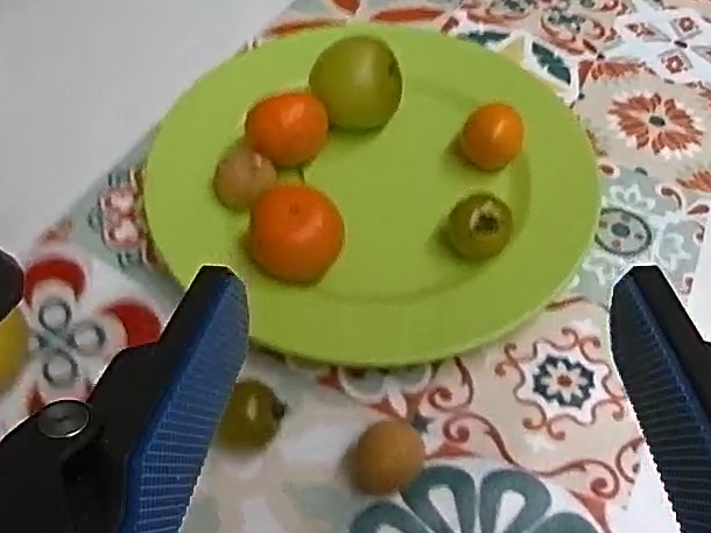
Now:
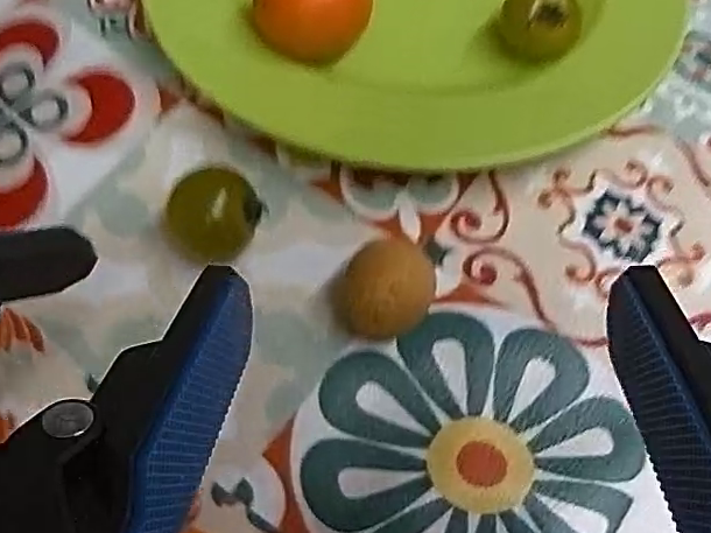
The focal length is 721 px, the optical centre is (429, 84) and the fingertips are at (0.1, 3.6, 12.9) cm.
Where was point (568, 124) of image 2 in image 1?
[511, 310]
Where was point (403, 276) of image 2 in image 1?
[402, 448]
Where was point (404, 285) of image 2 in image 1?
[403, 454]
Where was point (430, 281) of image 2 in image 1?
[420, 445]
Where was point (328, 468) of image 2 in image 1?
out of view
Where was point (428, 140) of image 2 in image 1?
[403, 338]
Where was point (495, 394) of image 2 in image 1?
[481, 521]
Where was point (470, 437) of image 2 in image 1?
out of view
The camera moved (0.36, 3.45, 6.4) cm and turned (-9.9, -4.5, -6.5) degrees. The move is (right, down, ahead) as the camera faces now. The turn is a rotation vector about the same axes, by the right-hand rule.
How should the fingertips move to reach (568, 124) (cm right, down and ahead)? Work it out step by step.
Match in image 1: (511, 310)
Lens distortion: too large to triangulate
Estimated depth ≈ 22.6 cm
Right of the camera = (x - centre x) * depth / focal length = (568 - 429) * 22.6 / 721 = 4.4 cm
Down from the camera = (y - centre y) * depth / focal length = (124 - 84) * 22.6 / 721 = 1.3 cm
Offset = (right, down, depth) - fingertips = (4.4, 1.3, 22.6) - (0.1, 3.6, 12.9) = (4.3, -2.3, 9.7) cm
Between the fingers? no
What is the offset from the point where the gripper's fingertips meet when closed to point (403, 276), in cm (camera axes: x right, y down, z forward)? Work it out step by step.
Match in image 1: (402, 448)
Lens distortion: too large to triangulate
Estimated depth ≈ 18.4 cm
Right of the camera = (x - centre x) * depth / focal length = (403 - 429) * 18.4 / 721 = -0.7 cm
Down from the camera = (y - centre y) * depth / focal length = (276 - 84) * 18.4 / 721 = 4.9 cm
Offset = (right, down, depth) - fingertips = (-0.7, 4.9, 18.4) - (0.1, 3.6, 12.9) = (-0.8, 1.3, 5.5) cm
Between the fingers? no
